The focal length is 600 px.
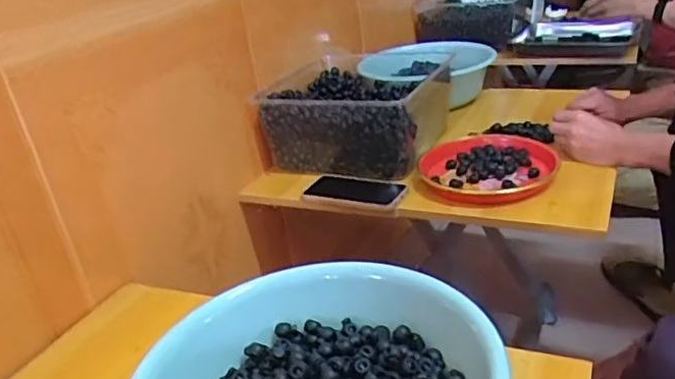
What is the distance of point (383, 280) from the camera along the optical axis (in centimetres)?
58.9

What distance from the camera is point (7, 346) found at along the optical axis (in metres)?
0.67

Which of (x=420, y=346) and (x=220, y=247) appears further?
(x=220, y=247)

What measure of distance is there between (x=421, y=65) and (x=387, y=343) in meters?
0.77

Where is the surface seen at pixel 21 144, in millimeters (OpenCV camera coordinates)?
(-349, -50, 673)

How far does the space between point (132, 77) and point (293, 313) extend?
1.297ft

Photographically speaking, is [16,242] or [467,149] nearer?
[16,242]

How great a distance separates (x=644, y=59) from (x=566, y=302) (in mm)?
660

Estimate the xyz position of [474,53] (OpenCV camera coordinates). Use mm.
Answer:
(275, -273, 1187)

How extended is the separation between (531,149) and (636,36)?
2.232ft

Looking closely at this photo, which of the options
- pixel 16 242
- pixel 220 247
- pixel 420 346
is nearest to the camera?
pixel 420 346

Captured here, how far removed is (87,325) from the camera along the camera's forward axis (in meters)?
0.73

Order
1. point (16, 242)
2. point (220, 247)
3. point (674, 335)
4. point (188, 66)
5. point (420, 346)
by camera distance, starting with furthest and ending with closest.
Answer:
point (220, 247) > point (188, 66) > point (674, 335) > point (16, 242) > point (420, 346)

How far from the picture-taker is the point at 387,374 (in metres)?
0.52

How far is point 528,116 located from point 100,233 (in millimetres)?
892

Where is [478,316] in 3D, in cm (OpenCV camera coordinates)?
(12.3, 11.0, 51.2)

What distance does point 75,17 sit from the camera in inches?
27.60

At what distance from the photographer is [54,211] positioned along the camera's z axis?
719 millimetres

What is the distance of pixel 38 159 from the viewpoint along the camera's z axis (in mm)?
691

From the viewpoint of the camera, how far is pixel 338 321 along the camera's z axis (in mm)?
609

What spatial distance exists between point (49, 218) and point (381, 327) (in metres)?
0.42

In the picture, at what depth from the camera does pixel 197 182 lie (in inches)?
36.38
